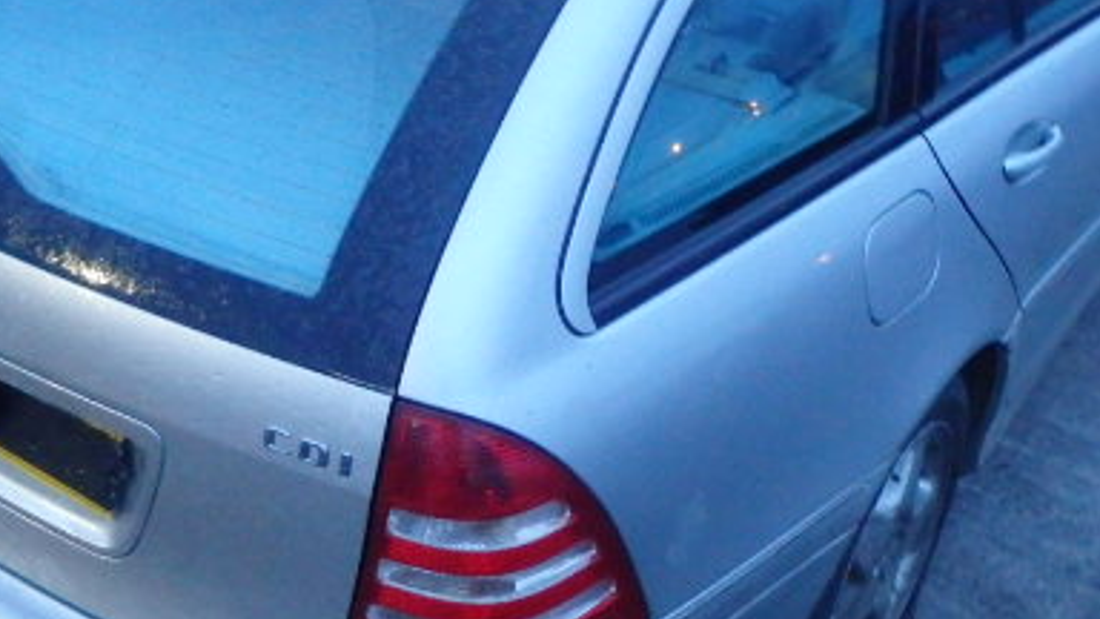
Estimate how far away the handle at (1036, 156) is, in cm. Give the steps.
Edges: (1057, 123), (1006, 181)
Physical size ≈ 11.3 cm
Size in the image = √((1057 − 1006)² + (181 − 123)²) = 77 px
Focal length ≈ 1480 px
Depth = focal length × physical size / size in the image = 1480 × 11.3 / 77 = 217.2 cm
